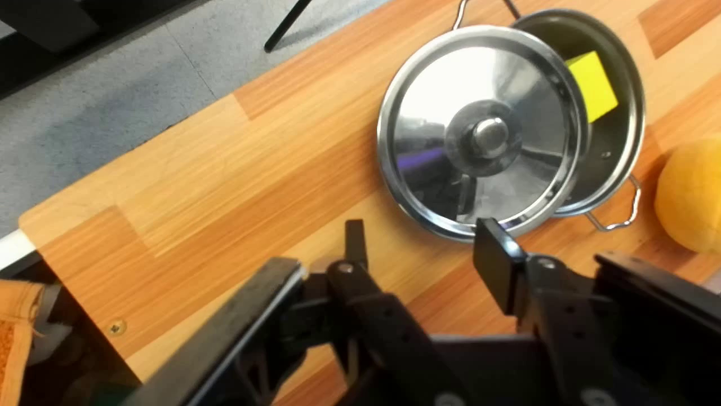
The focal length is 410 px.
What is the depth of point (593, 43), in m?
0.210
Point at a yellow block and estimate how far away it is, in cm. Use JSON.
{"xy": [596, 87], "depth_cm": 20.4}
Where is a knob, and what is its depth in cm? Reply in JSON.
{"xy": [490, 135], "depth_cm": 19.0}
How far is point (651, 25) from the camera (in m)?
0.250
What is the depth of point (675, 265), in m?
0.263
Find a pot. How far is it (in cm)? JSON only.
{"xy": [630, 96], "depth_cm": 20.8}
